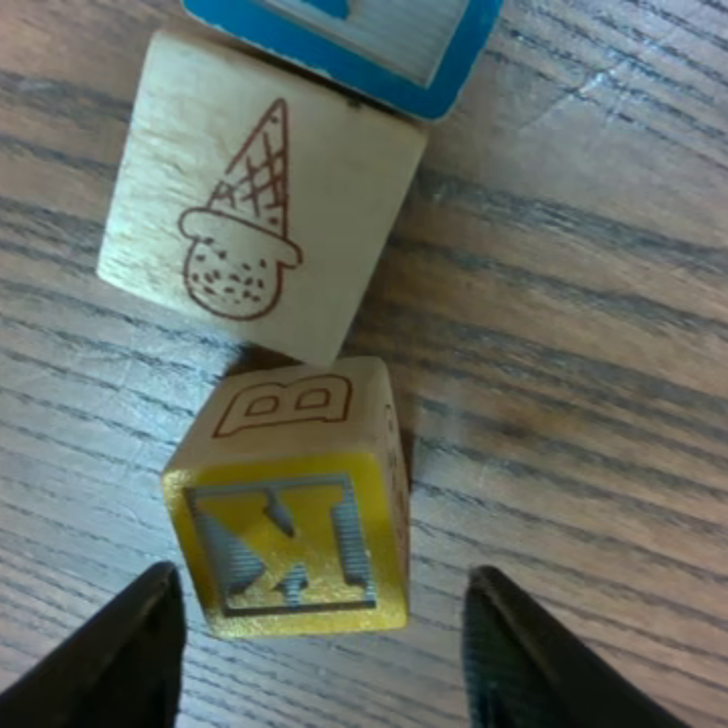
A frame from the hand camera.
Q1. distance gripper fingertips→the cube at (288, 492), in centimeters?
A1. about 2.0 centimeters

